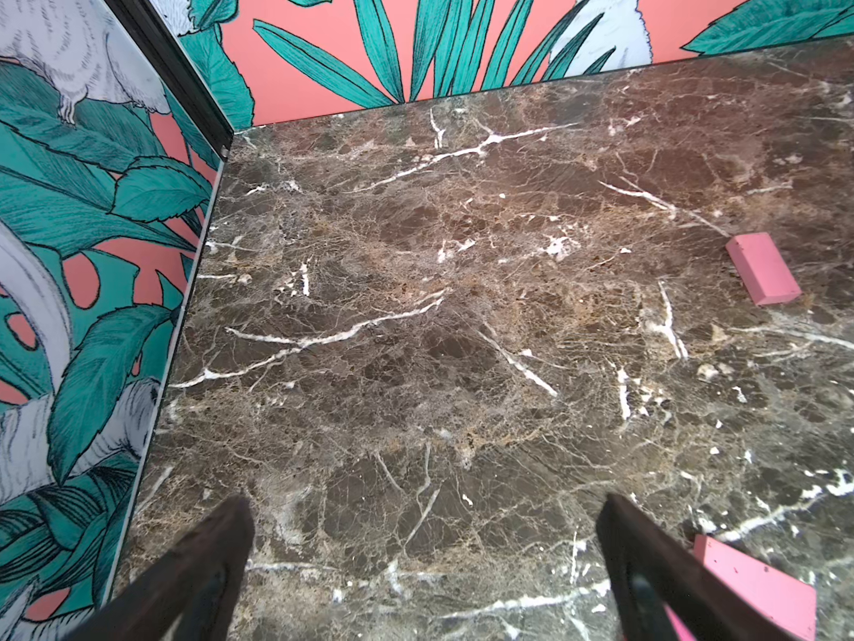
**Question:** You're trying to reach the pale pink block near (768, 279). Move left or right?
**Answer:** Right

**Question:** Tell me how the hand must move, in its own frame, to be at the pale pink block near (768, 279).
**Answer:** 297 mm right, 28 mm down and 223 mm forward

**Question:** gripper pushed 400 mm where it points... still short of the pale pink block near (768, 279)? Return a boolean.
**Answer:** False

